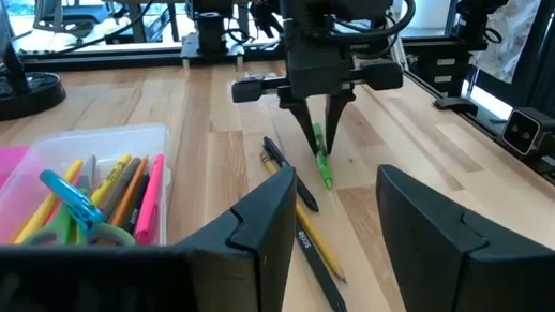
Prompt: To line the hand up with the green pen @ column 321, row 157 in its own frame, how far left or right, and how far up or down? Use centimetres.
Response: Right: 0.6 cm, down: 12.0 cm

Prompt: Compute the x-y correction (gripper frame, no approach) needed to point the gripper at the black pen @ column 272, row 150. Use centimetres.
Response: Left: 5.2 cm, down: 11.8 cm

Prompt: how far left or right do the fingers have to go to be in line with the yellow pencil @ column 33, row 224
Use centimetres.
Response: Left: 24.0 cm

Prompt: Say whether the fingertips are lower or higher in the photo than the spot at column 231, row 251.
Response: Higher

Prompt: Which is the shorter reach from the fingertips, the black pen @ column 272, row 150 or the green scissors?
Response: The green scissors

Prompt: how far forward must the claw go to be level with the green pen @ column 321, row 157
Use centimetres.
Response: 27.2 cm

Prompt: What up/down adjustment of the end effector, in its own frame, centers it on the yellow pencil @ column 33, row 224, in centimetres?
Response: Down: 12.3 cm

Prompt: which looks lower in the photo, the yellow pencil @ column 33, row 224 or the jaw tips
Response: The yellow pencil @ column 33, row 224

